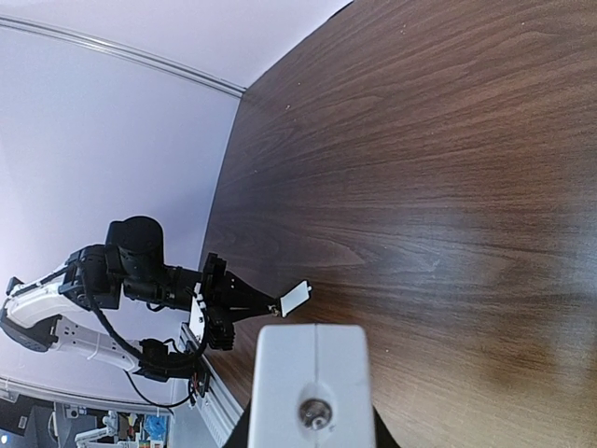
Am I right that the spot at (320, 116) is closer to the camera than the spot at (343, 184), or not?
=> no
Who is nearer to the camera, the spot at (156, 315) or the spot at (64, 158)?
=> spot at (64, 158)
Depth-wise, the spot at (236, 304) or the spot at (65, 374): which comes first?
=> spot at (236, 304)
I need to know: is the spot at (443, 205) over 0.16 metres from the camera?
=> yes
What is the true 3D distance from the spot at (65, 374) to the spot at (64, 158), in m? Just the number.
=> 0.612
